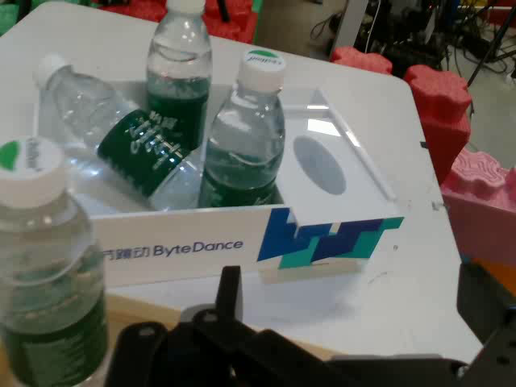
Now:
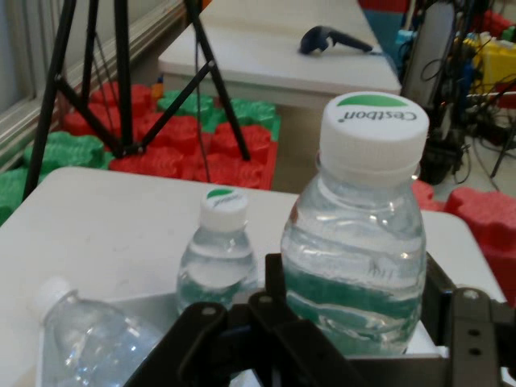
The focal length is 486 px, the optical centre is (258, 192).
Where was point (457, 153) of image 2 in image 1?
[437, 57]
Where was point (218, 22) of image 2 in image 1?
out of view
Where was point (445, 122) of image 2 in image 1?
[429, 25]
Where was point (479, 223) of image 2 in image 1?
[426, 94]
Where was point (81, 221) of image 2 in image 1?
[70, 46]
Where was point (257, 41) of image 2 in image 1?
out of view
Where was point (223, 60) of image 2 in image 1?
out of view
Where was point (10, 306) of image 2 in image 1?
[11, 99]
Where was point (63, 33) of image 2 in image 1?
out of view
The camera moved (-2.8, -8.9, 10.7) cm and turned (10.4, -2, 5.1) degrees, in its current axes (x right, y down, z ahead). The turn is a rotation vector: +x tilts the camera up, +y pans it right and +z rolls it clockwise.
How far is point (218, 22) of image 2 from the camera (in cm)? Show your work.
Match in image 1: out of view, so can't triangulate
Estimated depth ≈ 153.5 cm
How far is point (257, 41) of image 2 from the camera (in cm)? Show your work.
Match in image 1: out of view, so can't triangulate
Estimated depth ≈ 138.3 cm
